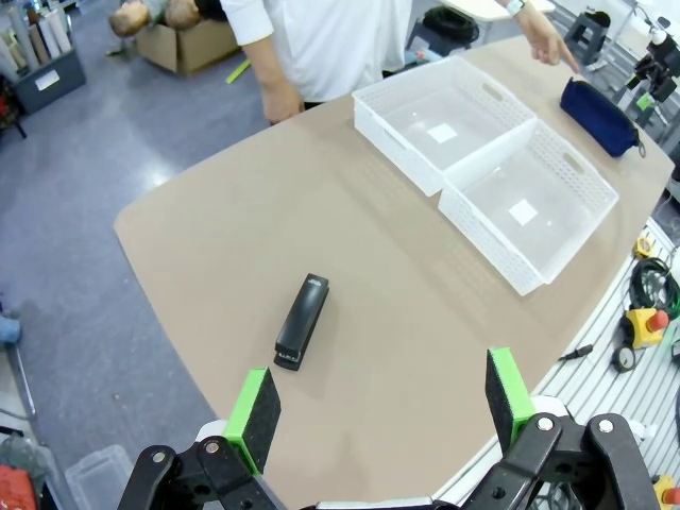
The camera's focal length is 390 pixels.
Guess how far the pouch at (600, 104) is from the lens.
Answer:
27.3 inches
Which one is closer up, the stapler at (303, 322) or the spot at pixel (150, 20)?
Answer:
the stapler at (303, 322)
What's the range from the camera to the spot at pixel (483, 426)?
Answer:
17.5 inches
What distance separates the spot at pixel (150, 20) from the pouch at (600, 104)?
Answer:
90.4 inches
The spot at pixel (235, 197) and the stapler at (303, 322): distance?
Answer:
9.7 inches
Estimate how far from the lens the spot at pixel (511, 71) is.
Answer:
32.4 inches
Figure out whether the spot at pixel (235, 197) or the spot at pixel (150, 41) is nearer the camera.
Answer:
the spot at pixel (235, 197)
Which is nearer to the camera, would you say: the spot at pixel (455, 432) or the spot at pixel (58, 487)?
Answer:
the spot at pixel (455, 432)
